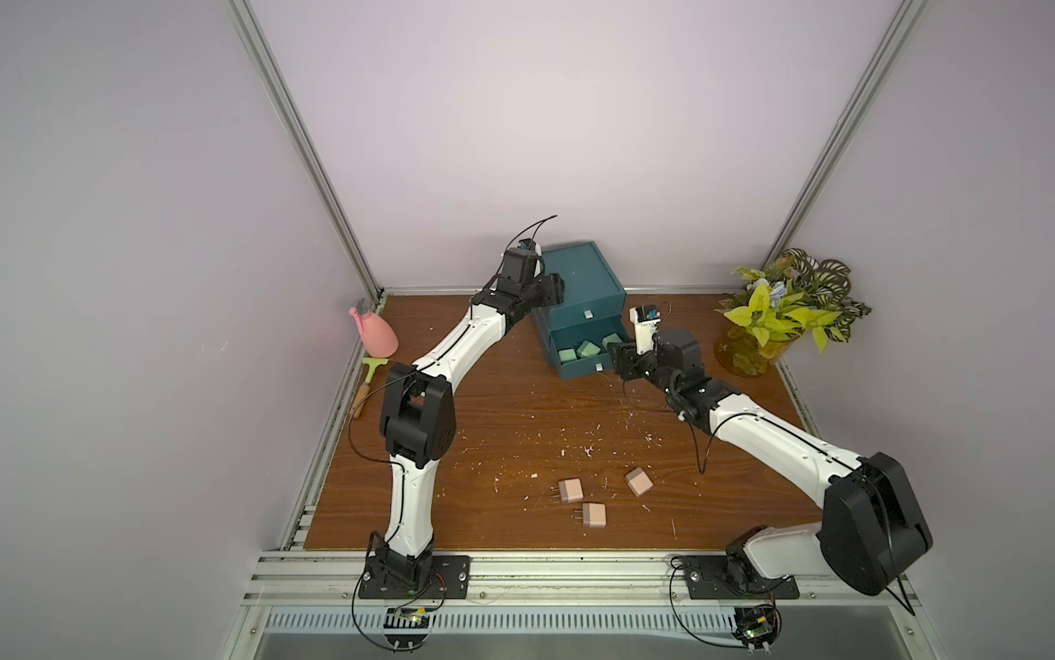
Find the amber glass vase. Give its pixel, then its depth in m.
(756, 340), 0.800 m
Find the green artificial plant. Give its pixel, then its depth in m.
(794, 292), 0.869 m
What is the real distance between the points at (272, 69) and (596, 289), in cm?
79.2
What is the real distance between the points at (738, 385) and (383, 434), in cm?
87.6
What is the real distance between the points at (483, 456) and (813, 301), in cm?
82.2
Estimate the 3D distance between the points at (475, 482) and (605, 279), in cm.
55.1
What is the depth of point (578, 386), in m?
1.019
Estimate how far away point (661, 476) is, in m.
0.876
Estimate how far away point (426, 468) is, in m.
0.580
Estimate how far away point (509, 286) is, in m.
0.742
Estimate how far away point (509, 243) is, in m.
0.733
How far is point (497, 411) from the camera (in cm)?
98.1
